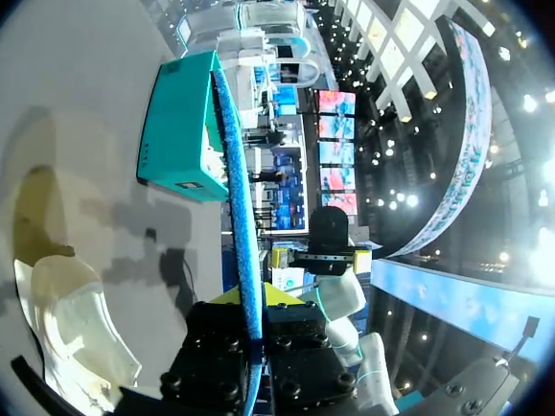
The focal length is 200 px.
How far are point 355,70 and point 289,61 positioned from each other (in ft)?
10.25

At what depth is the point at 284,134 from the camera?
622.7 centimetres

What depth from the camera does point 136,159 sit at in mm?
310

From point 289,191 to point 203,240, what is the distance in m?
5.88

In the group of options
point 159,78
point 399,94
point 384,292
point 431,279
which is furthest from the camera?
point 384,292

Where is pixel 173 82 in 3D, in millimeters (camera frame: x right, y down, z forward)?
(-220, -271, 333)

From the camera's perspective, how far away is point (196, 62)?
33.7 cm

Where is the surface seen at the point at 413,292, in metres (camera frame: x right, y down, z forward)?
(3.312, 2.010, 3.764)

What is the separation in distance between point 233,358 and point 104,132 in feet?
1.13

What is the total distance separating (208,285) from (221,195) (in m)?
0.37

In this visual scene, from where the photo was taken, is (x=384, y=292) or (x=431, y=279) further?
(x=384, y=292)

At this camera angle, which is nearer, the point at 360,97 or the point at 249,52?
the point at 249,52

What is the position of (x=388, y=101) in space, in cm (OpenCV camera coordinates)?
(334.6, -316.1, 476.2)

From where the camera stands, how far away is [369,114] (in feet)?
20.17

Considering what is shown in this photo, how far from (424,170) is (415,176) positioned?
13.78 inches

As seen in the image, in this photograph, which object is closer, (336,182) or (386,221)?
(386,221)

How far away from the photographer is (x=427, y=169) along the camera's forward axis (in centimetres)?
398.3

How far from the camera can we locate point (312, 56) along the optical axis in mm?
4777

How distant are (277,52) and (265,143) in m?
2.92

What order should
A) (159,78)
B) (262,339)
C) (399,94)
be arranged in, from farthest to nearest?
(399,94)
(159,78)
(262,339)

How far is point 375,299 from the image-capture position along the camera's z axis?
18.040 feet

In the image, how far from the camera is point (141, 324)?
275 millimetres

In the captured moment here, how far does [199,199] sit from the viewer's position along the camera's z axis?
2.035 feet
